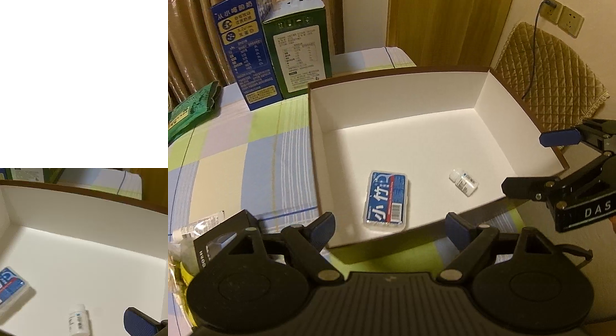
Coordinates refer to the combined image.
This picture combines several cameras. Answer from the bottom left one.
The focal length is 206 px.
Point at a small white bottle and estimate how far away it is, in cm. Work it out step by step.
Pixel: (79, 321)
Opposite edges: (68, 324), (89, 321)
Size in pixels = √((89 − 68)² + (324 − 321)²) = 21 px
Actual size ≈ 3.1 cm
Depth = focal length × actual size ÷ size in pixels = 206 × 3.1 ÷ 21 = 30.4 cm
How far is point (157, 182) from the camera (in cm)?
53.0
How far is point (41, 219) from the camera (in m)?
0.405
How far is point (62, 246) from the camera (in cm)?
40.0
